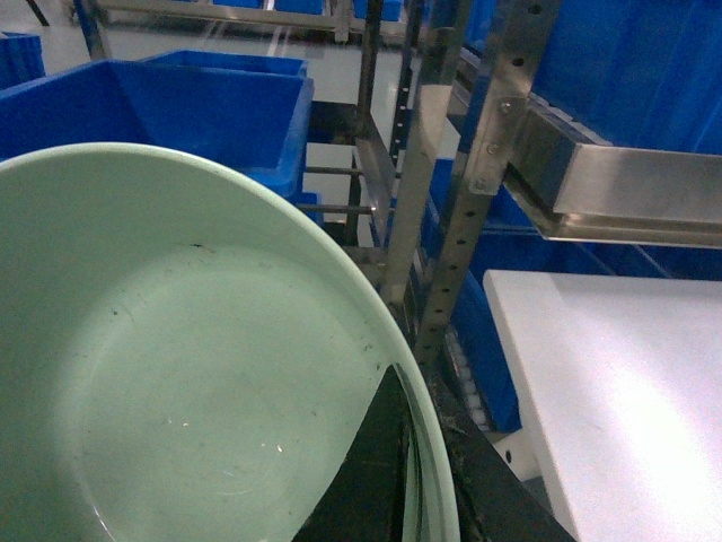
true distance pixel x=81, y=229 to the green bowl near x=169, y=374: 4.2 cm.
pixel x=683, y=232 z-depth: 49.0 cm.
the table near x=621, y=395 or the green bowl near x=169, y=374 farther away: The table.
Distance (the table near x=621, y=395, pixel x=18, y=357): 47.5 cm.
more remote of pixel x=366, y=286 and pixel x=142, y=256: Pixel x=142, y=256.
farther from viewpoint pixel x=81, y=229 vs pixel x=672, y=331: Pixel x=672, y=331.
